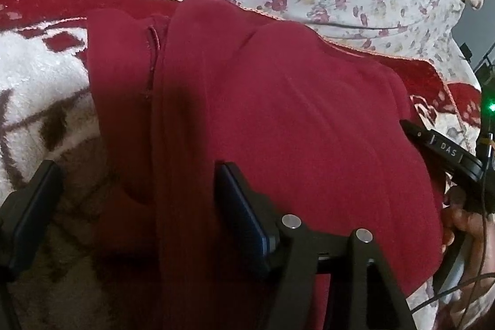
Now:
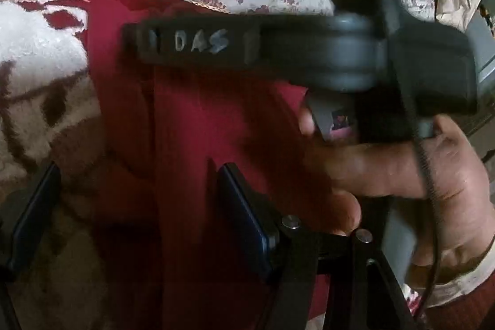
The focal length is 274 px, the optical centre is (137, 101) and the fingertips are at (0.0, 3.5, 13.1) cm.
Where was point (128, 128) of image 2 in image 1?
[130, 145]
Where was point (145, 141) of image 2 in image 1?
[148, 158]
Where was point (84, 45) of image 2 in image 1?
[84, 64]
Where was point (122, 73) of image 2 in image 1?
[123, 84]
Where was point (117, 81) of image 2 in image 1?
[117, 94]
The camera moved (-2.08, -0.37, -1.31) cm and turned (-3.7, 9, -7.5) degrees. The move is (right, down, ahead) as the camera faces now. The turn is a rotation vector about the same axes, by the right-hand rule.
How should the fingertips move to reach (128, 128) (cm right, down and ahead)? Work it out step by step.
Same point in image 1: (130, 145)
Lens distortion: small
Corrected for the turn = (130, 145) rotated by (3.7, -9, 7.5) degrees = (82, 124)
Disparity in x = 82 - 128 = -46 px
Pixels from centre = 82 - 137 = -55 px
Depth = (focal length × move right - pixels from centre × move ahead) / disparity = (274 × (-2.08) - (-55) × (-1.31)) / (-46) = (-569.92 - 72.05) / (-46) = -641.97 / (-46) = 14.0 cm
Right of the camera = (x - centre x) × depth / focal length = (128 - 137) × 14.0 / 274 = -0.5 cm
Down from the camera = (y - centre y) × depth / focal length = (128 - 101) × 14.0 / 274 = 1.4 cm
From the fingertips = (right, down, depth) - fingertips = (-0.5, 1.4, 14.0) - (0.0, 3.5, 13.1) = (-0.5, -2.1, 0.9) cm
Between the fingers? maybe
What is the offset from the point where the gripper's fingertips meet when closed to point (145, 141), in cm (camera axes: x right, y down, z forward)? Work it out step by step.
Same point in image 1: (148, 158)
Lens distortion: small
Corrected for the turn = (148, 158) rotated by (3.7, -9, 7.5) degrees = (99, 138)
Disparity in x = 99 - 145 = -46 px
Pixels from centre = 99 - 137 = -38 px
Depth = (focal length × move right - pixels from centre × move ahead) / disparity = (274 × (-2.08) - (-38) × (-1.31)) / (-46) = (-569.92 - 49.78) / (-46) = -619.7 / (-46) = 13.5 cm
Right of the camera = (x - centre x) × depth / focal length = (145 - 137) × 13.5 / 274 = 0.4 cm
Down from the camera = (y - centre y) × depth / focal length = (141 - 101) × 13.5 / 274 = 2.0 cm
From the fingertips = (right, down, depth) - fingertips = (0.4, 2.0, 13.5) - (0.0, 3.5, 13.1) = (0.4, -1.5, 0.4) cm
Between the fingers? maybe
